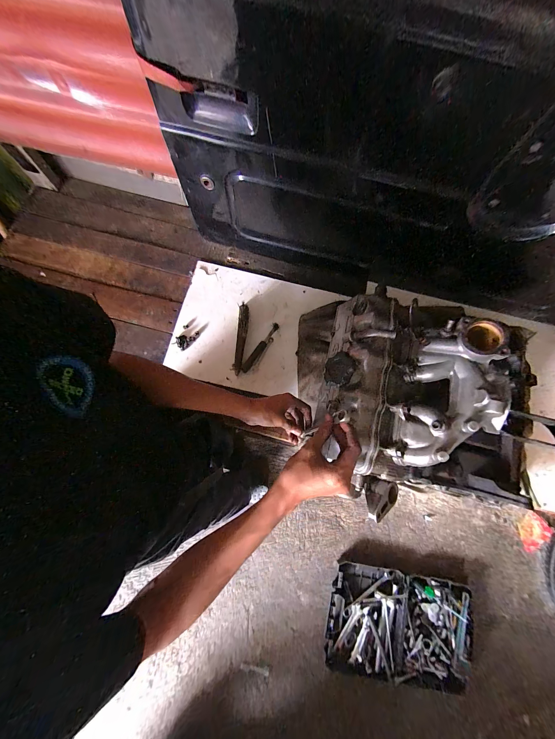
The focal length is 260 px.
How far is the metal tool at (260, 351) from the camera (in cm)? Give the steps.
Opposite edges: (279, 325), (242, 373)
True size across the view: about 17.5 cm
Apparent size = sqrt((279 - 242)^2 + (373 - 325)^2) = 61 px
Depth = focal length * true size / apparent size = 260 * 17.5 / 61 = 74.6 cm
